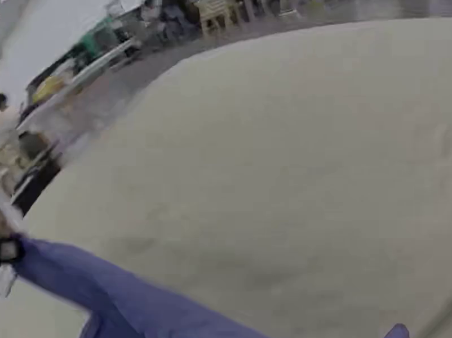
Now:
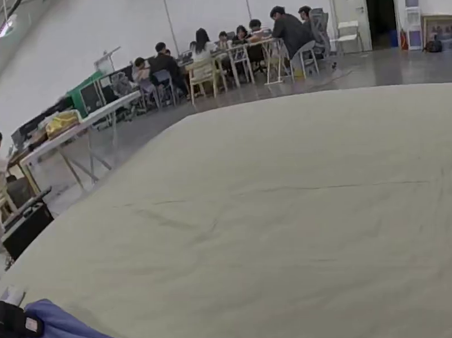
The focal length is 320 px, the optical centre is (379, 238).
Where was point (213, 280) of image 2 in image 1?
[188, 244]
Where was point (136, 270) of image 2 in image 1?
[125, 232]
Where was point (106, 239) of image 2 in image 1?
[103, 199]
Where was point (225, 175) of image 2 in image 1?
[214, 126]
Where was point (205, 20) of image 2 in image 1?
out of view
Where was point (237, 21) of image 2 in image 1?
out of view
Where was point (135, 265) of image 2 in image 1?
[125, 226]
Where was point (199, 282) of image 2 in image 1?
[176, 245]
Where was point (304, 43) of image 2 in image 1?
out of view
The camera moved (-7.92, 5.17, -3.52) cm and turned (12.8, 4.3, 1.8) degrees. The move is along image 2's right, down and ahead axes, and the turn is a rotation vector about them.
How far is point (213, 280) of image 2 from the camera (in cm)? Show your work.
In image 1: (188, 244)
Lens distortion: too large to triangulate
Depth by eye: about 45.0 cm
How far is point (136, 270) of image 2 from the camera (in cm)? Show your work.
In image 1: (125, 232)
Lens distortion: too large to triangulate
Depth by eye: about 49.2 cm
